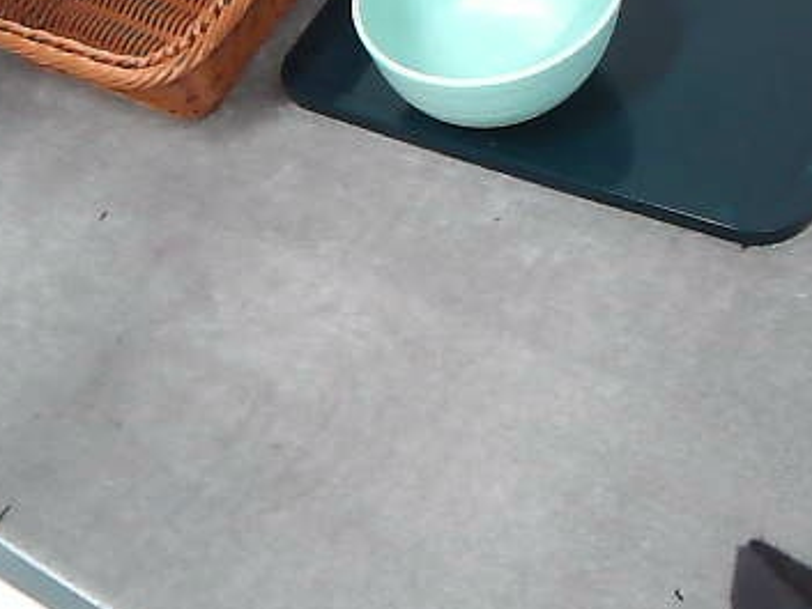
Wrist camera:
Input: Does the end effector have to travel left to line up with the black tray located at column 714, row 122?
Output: Nope
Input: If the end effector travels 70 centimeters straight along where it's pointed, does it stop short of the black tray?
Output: Nope
